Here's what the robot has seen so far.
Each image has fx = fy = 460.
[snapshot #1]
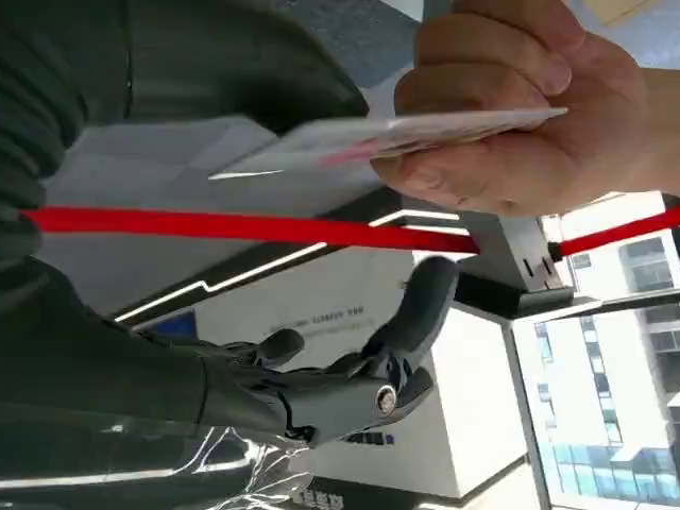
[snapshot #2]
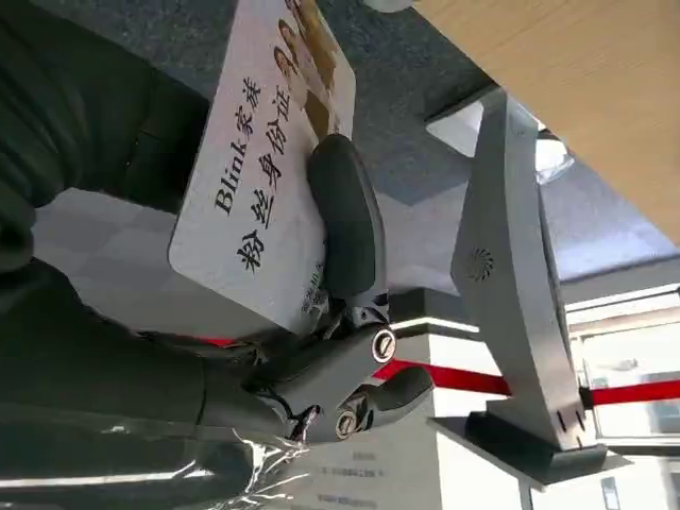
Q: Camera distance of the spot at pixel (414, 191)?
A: Estimated at 6.3 feet.
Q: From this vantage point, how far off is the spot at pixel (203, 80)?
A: Maybe 4.2 feet.
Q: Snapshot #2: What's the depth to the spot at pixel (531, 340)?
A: It's roughly 3.6 feet from the lens.
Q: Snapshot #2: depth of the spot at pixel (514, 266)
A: About 3.8 feet from the camera.
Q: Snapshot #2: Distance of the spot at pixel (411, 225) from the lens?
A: Roughly 7.3 feet.
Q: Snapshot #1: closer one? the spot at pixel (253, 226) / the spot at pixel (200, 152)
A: The spot at pixel (253, 226) is closer.
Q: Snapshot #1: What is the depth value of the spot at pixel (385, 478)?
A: It's roughly 9.9 feet from the lens.
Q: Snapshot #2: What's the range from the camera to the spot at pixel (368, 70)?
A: Roughly 4.1 feet.
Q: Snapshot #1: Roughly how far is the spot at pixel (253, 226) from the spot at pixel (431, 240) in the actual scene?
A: The distance is about 1.5 feet.
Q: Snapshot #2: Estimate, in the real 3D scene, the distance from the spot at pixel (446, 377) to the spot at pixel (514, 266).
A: 1.2 feet
